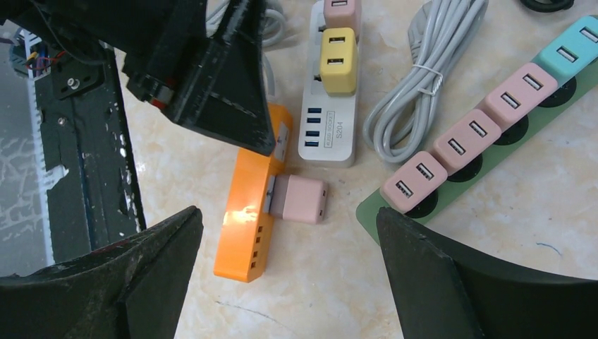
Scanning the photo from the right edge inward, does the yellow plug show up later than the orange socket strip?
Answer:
no
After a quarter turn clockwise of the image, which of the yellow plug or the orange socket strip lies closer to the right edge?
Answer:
the yellow plug
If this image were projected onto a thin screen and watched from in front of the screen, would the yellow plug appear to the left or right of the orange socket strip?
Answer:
right
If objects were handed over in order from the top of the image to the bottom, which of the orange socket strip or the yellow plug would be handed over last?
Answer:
the orange socket strip
